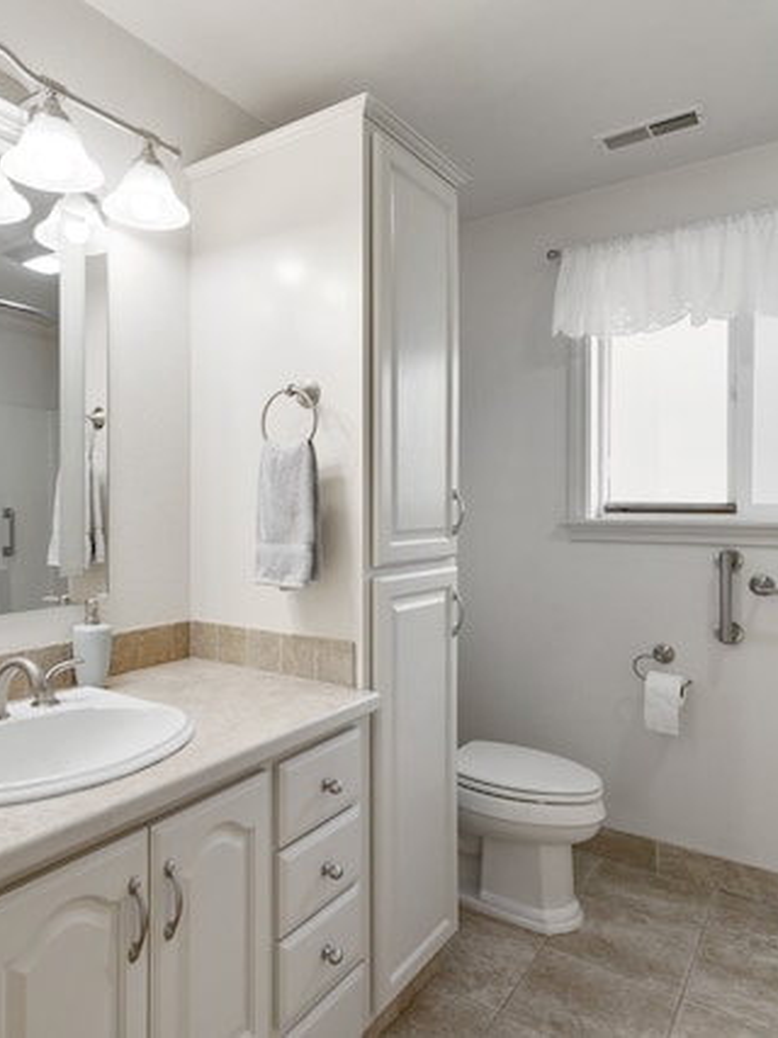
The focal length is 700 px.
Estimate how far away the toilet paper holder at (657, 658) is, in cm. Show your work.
Endpoints: (631, 671), (674, 648)
Physical size ≈ 17.1 cm
Apparent size = √((674 − 631)² + (671 − 648)²) = 49 px
Distance = focal length × physical size ÷ apparent size = 700 × 17.1 ÷ 49 = 244.3 cm
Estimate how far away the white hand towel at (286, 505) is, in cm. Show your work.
Endpoints: (286, 444), (286, 589)
Physical size ≈ 34.0 cm
Apparent size = 589 − 444 = 145 px
Distance = focal length × physical size ÷ apparent size = 700 × 34.0 ÷ 145 = 164.1 cm
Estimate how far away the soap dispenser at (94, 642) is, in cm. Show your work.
Endpoints: (92, 598), (92, 687)
Physical size ≈ 20.1 cm
Apparent size = 687 − 598 = 89 px
Distance = focal length × physical size ÷ apparent size = 700 × 20.1 ÷ 89 = 158.1 cm
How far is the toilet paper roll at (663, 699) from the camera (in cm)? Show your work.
Endpoints: (666, 672), (666, 736)
Physical size ≈ 21.1 cm
Apparent size = 736 − 672 = 64 px
Distance = focal length × physical size ÷ apparent size = 700 × 21.1 ÷ 64 = 230.8 cm
